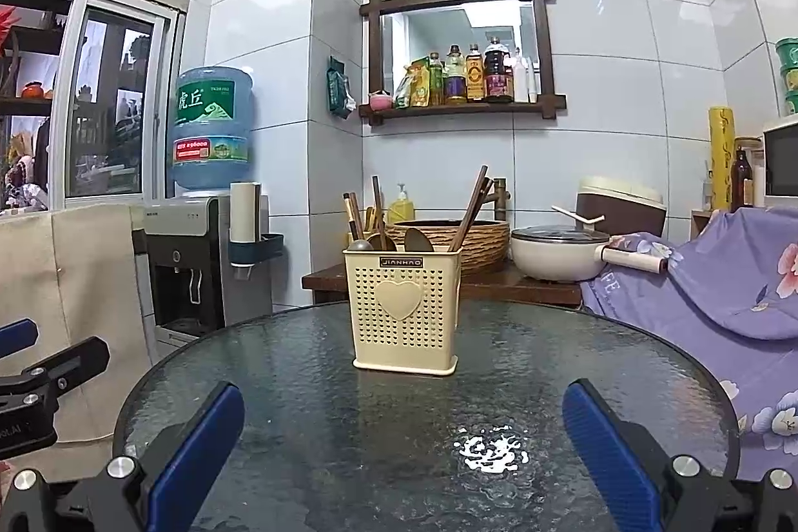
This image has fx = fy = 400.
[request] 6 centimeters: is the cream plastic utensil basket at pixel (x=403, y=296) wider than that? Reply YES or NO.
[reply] YES.
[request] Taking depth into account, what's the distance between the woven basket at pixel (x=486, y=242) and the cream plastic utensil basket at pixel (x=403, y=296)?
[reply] 65.4 centimeters.
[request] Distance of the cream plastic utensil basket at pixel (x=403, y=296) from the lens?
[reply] 48.1 centimeters.
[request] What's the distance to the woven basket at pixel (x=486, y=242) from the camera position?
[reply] 108.3 centimeters.
